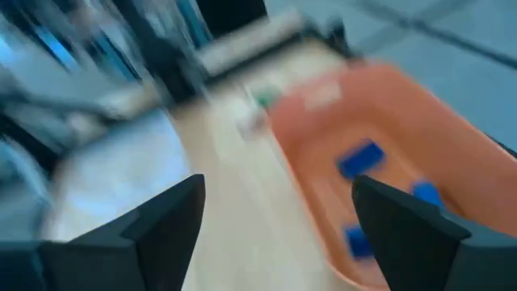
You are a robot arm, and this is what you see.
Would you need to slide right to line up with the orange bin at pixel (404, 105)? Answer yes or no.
Yes
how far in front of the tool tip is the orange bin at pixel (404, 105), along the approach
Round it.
24 centimeters
